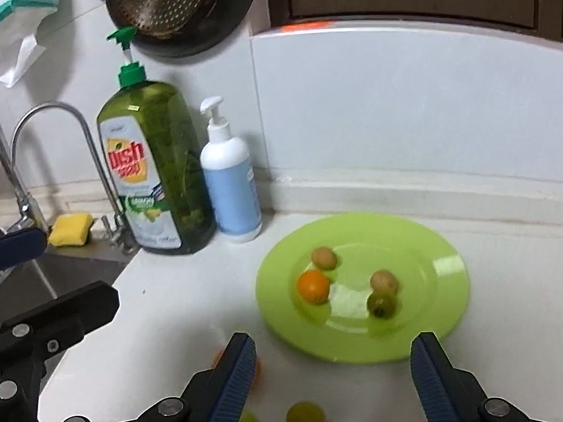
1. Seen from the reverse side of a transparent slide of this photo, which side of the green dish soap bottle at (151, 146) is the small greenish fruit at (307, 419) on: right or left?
left
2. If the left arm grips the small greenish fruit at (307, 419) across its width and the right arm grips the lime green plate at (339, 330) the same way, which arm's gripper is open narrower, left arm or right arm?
left arm
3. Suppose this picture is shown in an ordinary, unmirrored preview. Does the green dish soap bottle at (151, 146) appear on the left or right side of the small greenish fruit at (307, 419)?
left
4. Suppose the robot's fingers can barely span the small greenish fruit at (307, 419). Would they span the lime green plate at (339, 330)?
no
